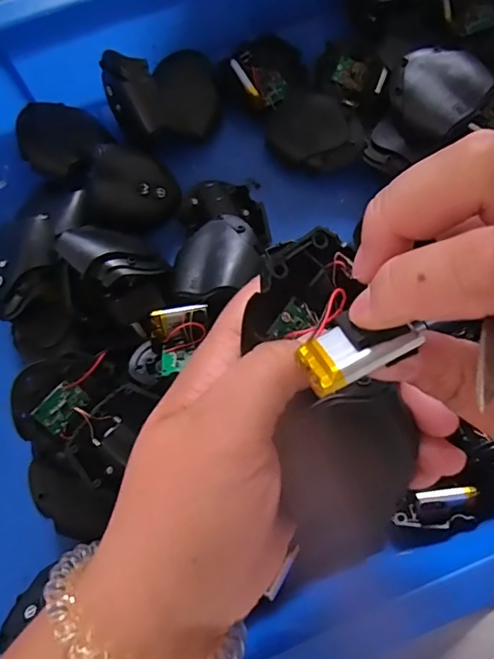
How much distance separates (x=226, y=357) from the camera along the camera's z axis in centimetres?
16.3

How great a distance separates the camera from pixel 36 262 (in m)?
0.276

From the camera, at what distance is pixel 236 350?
0.165 meters

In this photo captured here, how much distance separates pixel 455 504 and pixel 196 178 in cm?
25.3

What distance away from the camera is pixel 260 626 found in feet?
0.830

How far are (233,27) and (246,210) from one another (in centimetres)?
13.1

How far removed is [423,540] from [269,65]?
0.317m

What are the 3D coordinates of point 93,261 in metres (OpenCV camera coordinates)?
(-0.084, -0.037, 0.269)

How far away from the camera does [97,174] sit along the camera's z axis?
290 millimetres

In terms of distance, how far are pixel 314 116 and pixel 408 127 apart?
0.059m

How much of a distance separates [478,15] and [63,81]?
0.288 metres

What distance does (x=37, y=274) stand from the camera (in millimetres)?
273

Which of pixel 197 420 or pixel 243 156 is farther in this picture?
pixel 243 156

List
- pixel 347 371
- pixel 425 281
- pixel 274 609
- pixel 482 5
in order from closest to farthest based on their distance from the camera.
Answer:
pixel 425 281 < pixel 347 371 < pixel 274 609 < pixel 482 5

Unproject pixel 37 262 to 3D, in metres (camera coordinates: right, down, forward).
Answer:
(-0.118, -0.038, 0.276)

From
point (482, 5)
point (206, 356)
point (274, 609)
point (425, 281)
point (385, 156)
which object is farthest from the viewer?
point (482, 5)

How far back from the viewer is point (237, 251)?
0.278 metres

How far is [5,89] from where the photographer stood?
1.006 feet

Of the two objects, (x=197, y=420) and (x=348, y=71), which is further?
(x=348, y=71)

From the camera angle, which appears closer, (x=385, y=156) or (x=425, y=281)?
(x=425, y=281)

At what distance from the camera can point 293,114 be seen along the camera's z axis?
0.323 m

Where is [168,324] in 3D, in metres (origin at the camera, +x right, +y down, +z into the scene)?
(-0.044, -0.003, 0.273)
